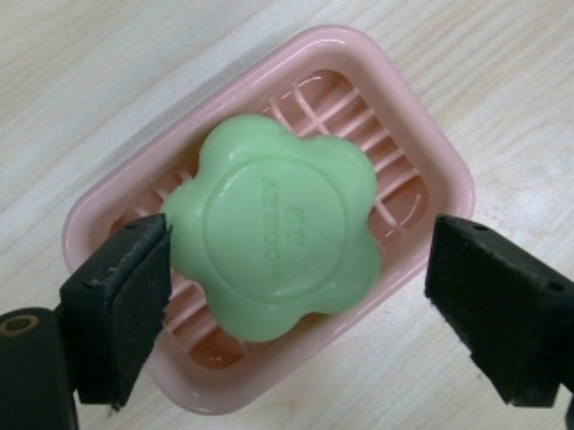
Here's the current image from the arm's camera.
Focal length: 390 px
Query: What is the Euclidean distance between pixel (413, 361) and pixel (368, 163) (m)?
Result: Best guess: 0.095 m.
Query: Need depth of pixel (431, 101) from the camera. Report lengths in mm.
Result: Close to 161 mm.
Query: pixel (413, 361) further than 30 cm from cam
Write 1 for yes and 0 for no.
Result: 0
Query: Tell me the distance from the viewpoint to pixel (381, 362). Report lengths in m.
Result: Estimated at 0.161 m.
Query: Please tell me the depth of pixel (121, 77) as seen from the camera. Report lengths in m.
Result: Approximately 0.149 m.
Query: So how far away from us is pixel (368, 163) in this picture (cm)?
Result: Roughly 11.1 cm from the viewpoint.
